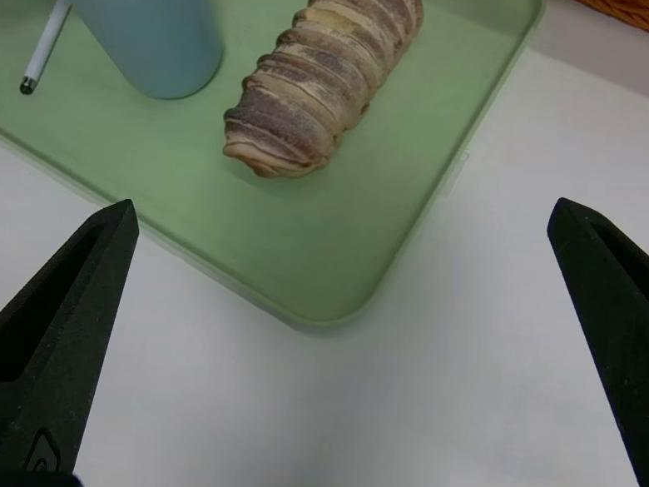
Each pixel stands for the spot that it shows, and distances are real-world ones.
Pixel [192, 197] and pixel [150, 314] sit about 74 millimeters from each other.
The range from the camera to pixel [192, 197] is 327 millimeters.
The straight-line distance between pixel [401, 143] and pixel [512, 126] is 66 millimeters.
